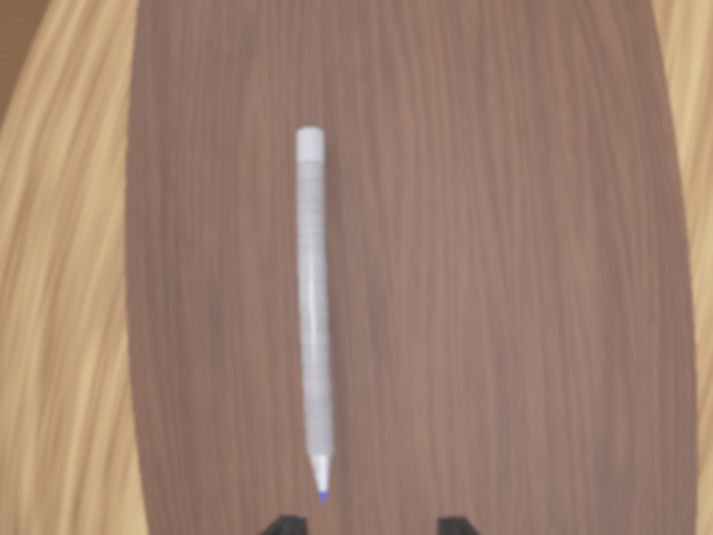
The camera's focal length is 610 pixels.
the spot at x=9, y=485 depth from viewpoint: 22.1 cm
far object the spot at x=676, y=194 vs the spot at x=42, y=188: the spot at x=42, y=188
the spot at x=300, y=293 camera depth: 20.1 cm
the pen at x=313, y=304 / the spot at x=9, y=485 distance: 15.8 cm
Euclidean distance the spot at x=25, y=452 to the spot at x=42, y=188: 10.8 cm
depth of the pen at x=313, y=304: 19.8 cm
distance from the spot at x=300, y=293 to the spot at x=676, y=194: 13.6 cm
